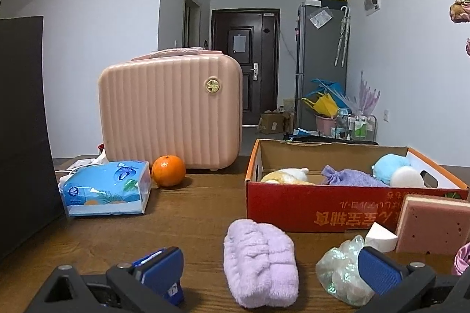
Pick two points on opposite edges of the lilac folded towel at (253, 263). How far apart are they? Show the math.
True size ≈ 7.1 cm
Opposite edges: (222, 265), (296, 261)
Size in the image = √((296 - 222)² + (265 - 261)²) = 74 px
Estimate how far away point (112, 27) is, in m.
2.190
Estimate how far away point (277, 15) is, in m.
4.129
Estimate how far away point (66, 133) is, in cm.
260.7
